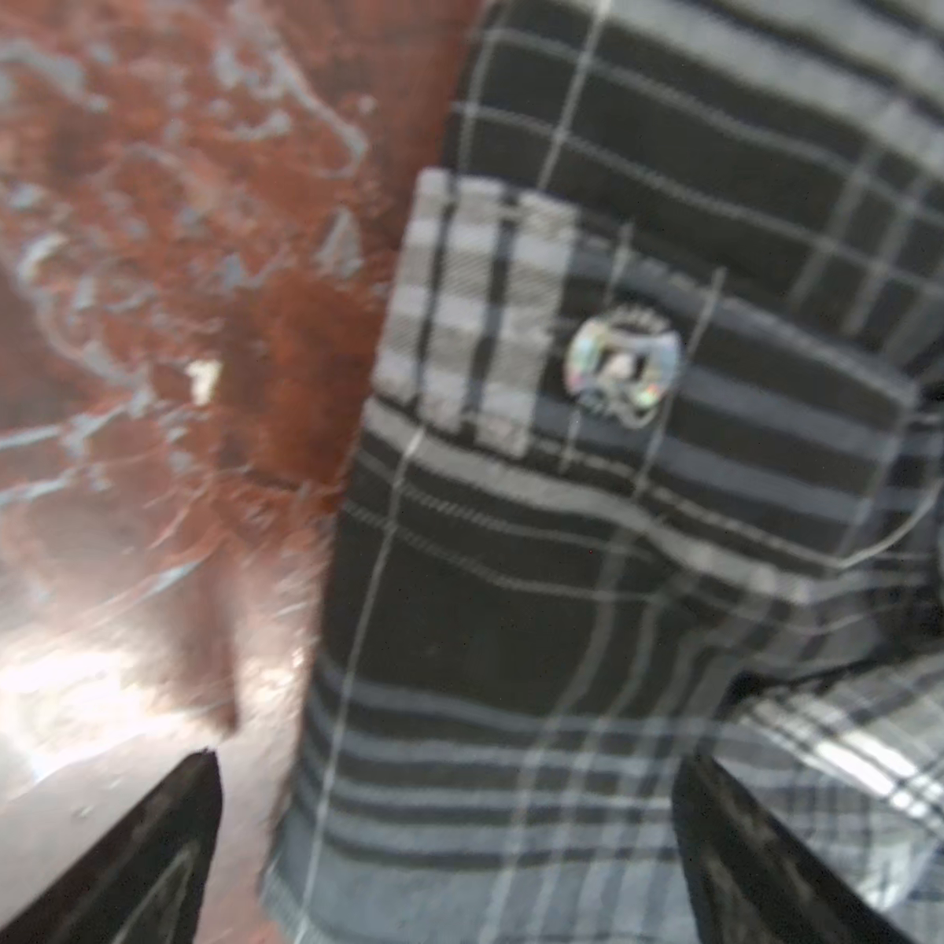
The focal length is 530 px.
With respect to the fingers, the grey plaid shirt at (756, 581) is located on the right.
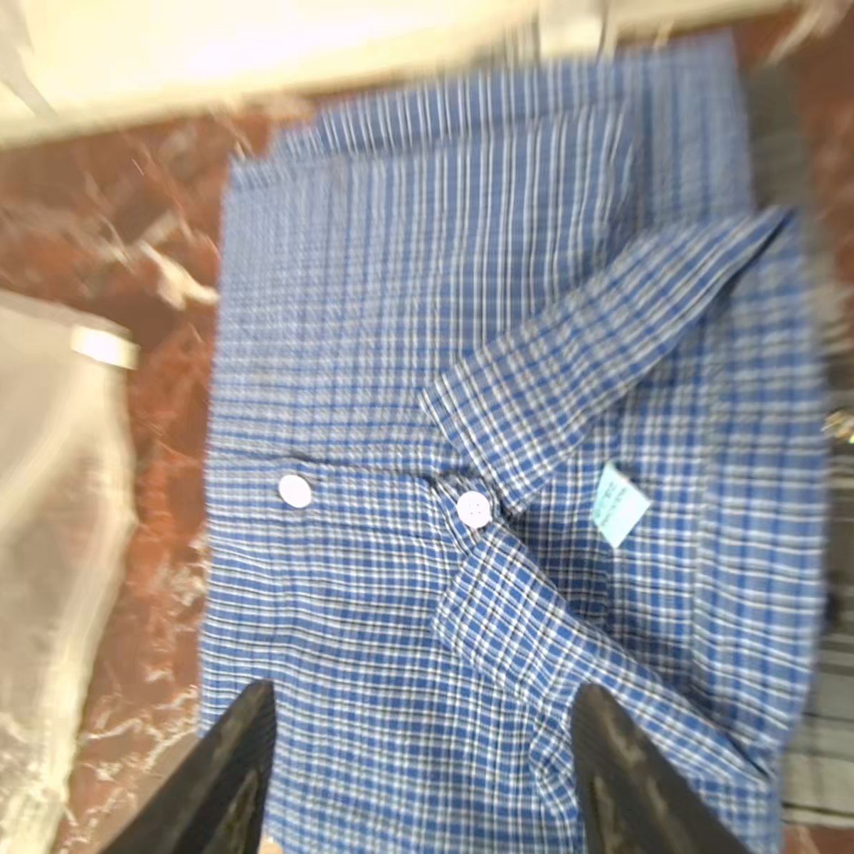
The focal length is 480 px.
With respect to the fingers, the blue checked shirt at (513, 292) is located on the right.
